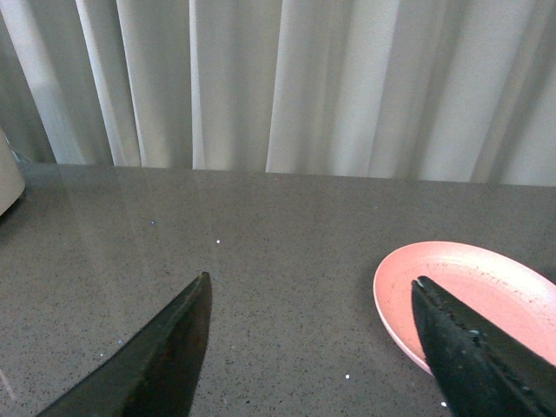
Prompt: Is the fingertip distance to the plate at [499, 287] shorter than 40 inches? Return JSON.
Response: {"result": true}

